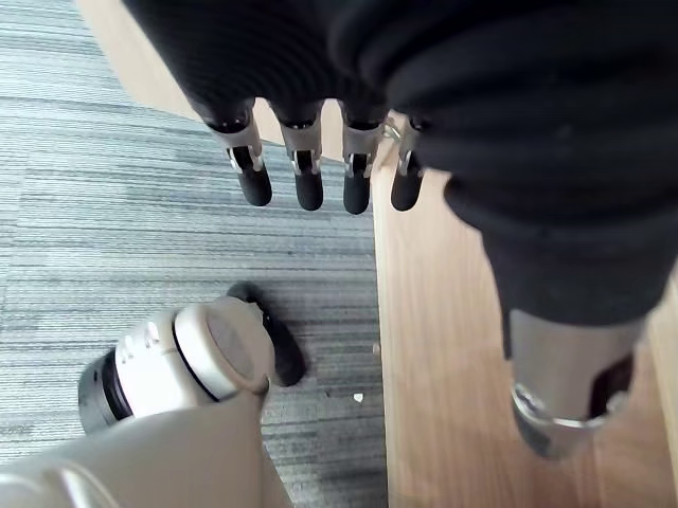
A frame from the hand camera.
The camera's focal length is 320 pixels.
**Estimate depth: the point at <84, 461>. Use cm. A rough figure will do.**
Looks like 14 cm.

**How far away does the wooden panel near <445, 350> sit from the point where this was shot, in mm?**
Maybe 548 mm.

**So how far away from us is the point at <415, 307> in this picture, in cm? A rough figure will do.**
Maybe 56 cm.

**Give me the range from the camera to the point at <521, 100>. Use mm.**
That's 43 mm.

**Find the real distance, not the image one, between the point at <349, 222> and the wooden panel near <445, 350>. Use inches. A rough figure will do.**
11 in

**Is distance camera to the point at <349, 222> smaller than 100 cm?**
yes

